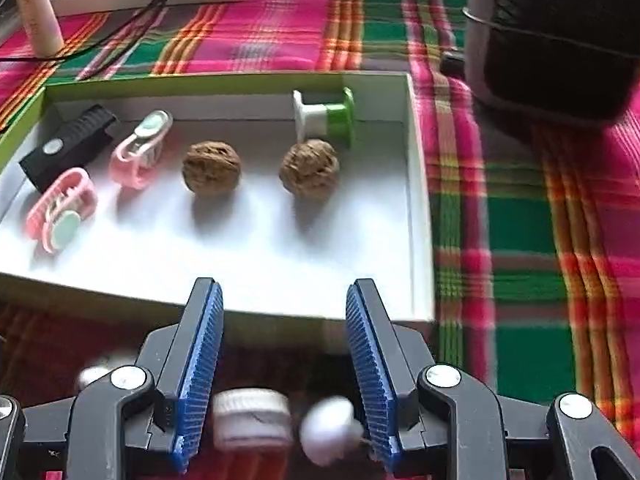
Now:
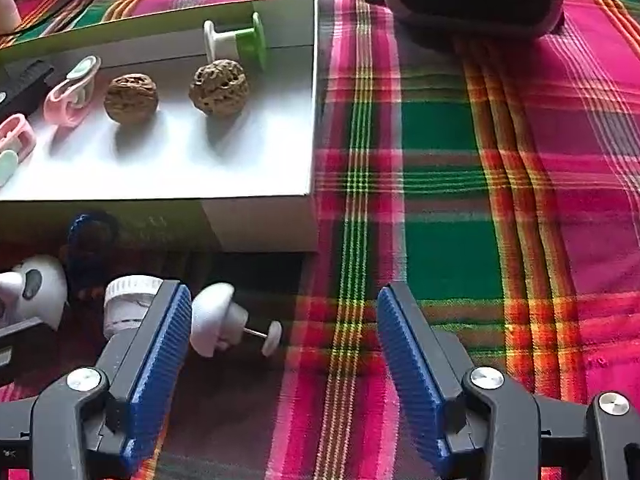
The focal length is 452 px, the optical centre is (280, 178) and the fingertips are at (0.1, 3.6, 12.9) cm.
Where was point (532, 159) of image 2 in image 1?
[603, 265]
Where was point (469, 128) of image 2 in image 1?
[549, 230]
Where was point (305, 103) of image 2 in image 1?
[398, 195]
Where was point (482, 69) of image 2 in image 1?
[559, 164]
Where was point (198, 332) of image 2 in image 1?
[319, 447]
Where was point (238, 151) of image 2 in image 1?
[331, 242]
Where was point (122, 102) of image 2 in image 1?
[205, 174]
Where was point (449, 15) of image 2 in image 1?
[531, 104]
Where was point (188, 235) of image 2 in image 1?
[298, 345]
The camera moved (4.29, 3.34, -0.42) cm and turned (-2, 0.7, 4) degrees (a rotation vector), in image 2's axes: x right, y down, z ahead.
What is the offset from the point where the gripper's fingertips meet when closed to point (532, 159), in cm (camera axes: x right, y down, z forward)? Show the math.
Same point in image 1: (603, 265)
Lens distortion: too large to triangulate
Estimated depth ≈ 18.5 cm
Right of the camera ≈ 11.7 cm
Down from the camera ≈ -0.9 cm
From the fingertips = (right, down, depth) - fingertips = (11.7, -0.9, 18.5) - (0.1, 3.6, 12.9) = (11.6, -4.5, 5.6) cm
Between the fingers? no
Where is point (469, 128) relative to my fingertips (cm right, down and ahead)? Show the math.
Same point in image 1: (549, 230)
Lens distortion: too large to triangulate
Estimated depth ≈ 20.5 cm
Right of the camera ≈ 9.2 cm
Down from the camera ≈ -2.4 cm
From the fingertips = (right, down, depth) - fingertips = (9.2, -2.4, 20.5) - (0.1, 3.6, 12.9) = (9.1, -6.0, 7.6) cm
Between the fingers? no
